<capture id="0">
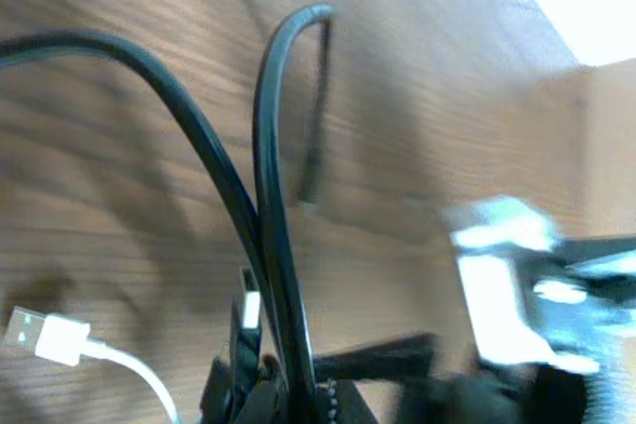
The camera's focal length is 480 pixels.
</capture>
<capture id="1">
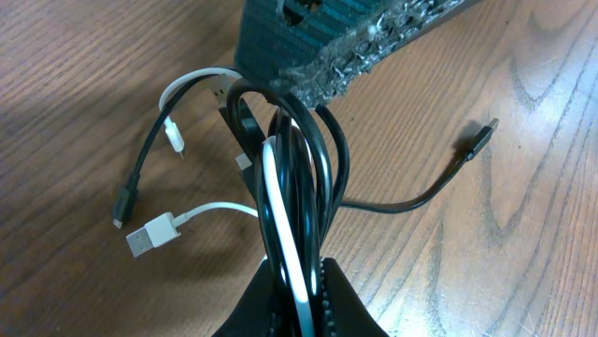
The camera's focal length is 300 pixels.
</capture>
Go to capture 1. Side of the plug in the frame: left.
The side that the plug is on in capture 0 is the left.
